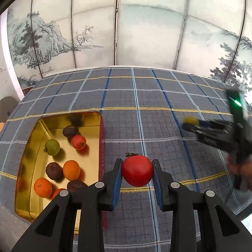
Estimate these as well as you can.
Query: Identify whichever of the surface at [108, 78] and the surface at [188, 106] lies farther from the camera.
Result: the surface at [108, 78]
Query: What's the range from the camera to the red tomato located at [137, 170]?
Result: 97 millimetres
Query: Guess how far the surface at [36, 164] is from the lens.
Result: 210 millimetres
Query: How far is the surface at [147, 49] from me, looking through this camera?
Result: 766 millimetres
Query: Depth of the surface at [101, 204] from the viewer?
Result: 61 millimetres
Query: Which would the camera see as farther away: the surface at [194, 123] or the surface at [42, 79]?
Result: the surface at [42, 79]
